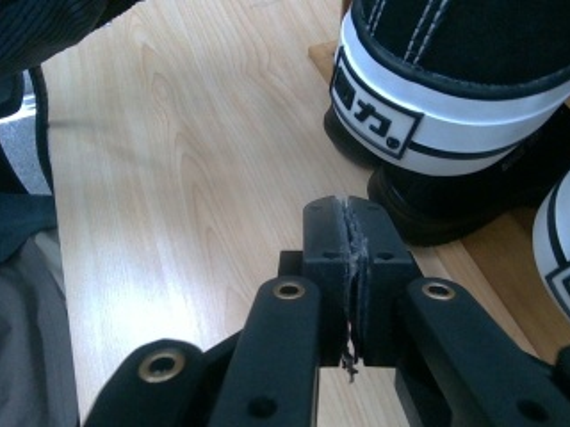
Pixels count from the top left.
between the surface at [492, 310] and the surface at [344, 191] which is further from camera

the surface at [344, 191]

Which lies at a shorter distance from the camera: the surface at [426, 207] or the surface at [143, 132]?

the surface at [426, 207]

The surface at [407, 180] — depth, in m?

0.283 m

depth of the surface at [301, 50]
(in m)

0.453 m

depth of the surface at [171, 120]
(in m)

0.410 m

Report the point-to-point distance between the surface at [344, 191] and the surface at [426, 207]. (in m)

0.092 m

